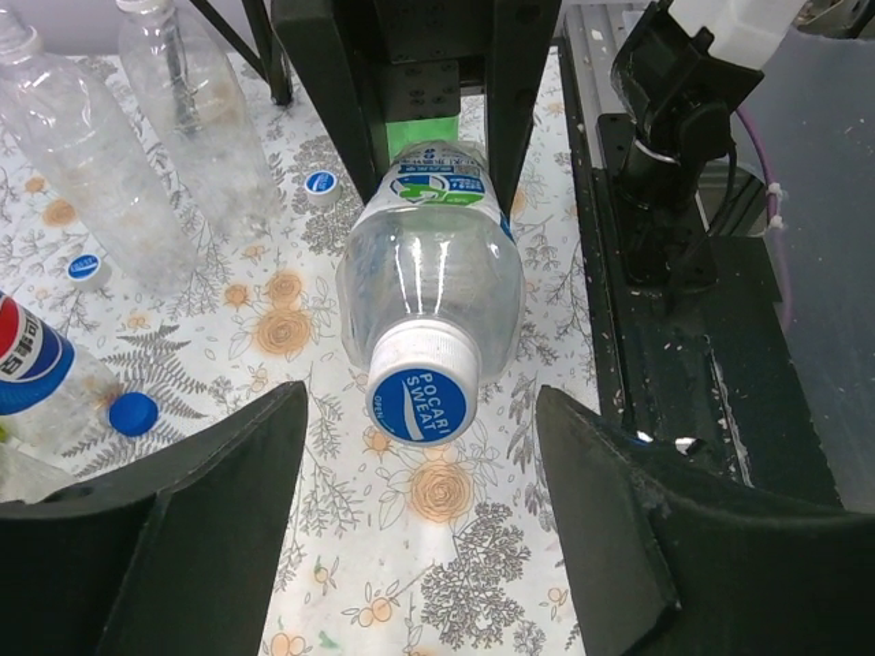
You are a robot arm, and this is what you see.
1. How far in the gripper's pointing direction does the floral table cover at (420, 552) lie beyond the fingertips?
0.024 meters
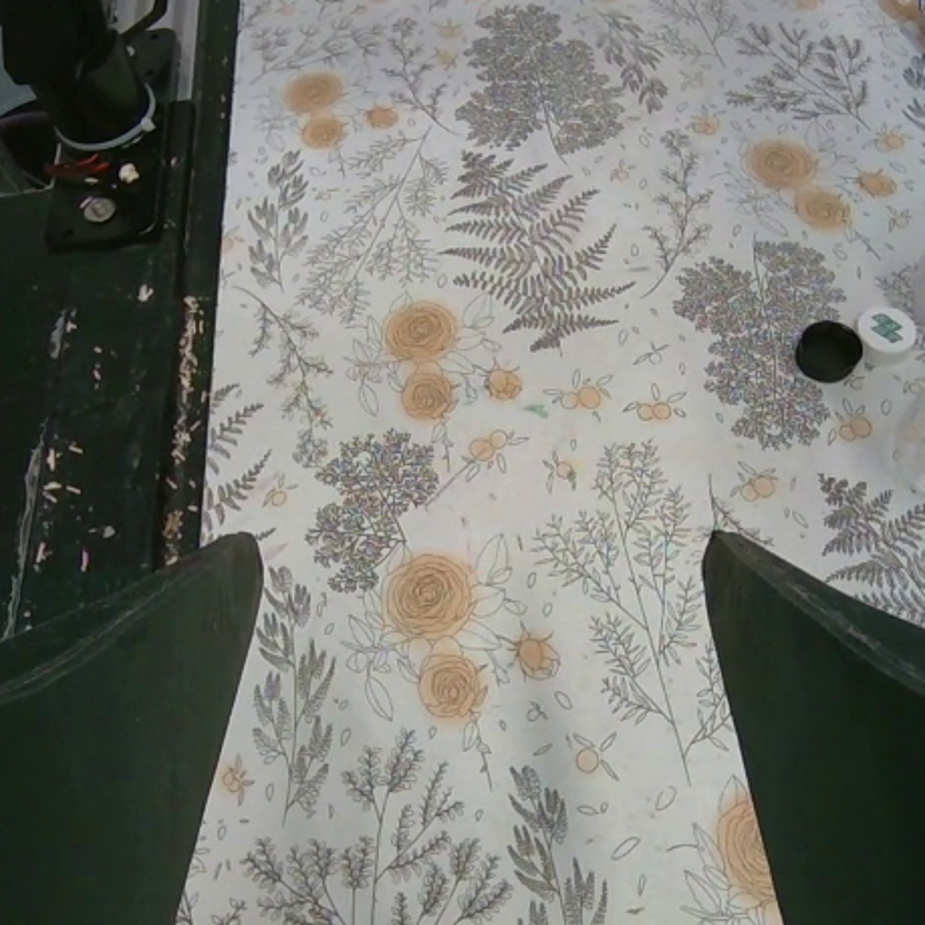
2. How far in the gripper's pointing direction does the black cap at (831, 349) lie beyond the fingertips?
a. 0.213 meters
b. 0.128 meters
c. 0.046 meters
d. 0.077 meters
a. 0.213 meters
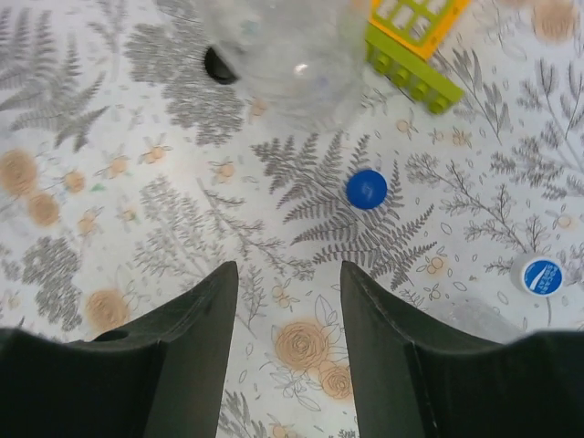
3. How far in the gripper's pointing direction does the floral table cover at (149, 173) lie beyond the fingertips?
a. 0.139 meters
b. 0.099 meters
a. 0.139 meters
